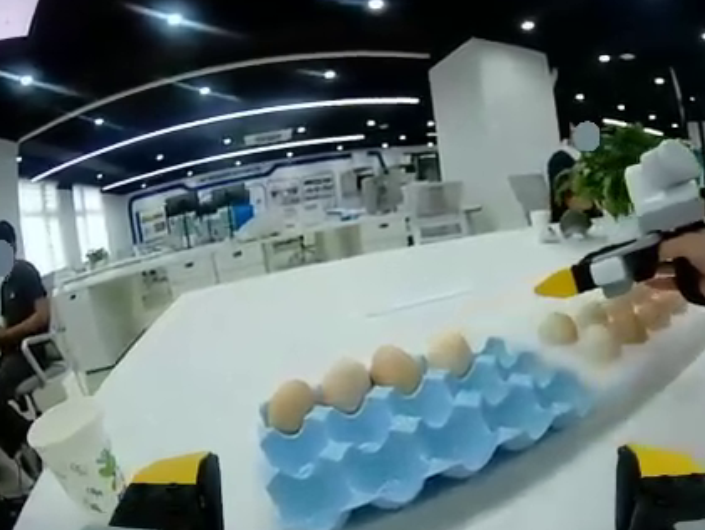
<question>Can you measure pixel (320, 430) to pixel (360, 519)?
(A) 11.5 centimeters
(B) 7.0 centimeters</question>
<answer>(B) 7.0 centimeters</answer>
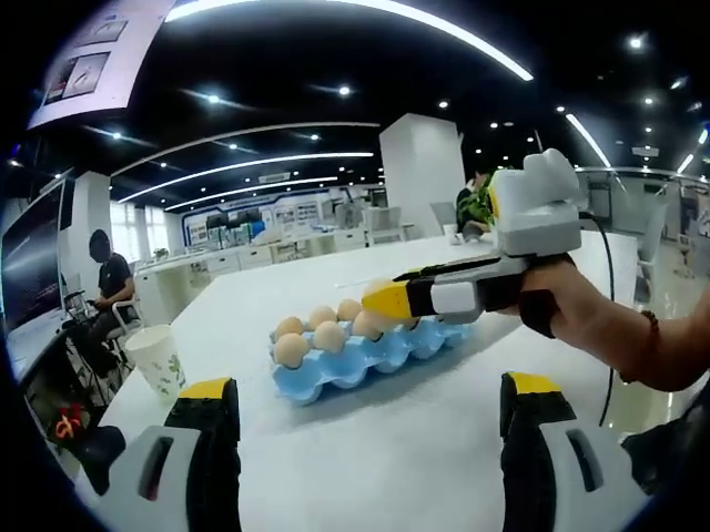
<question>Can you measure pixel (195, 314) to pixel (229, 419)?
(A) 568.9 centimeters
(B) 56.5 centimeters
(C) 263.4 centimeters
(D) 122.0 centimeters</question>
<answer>(B) 56.5 centimeters</answer>
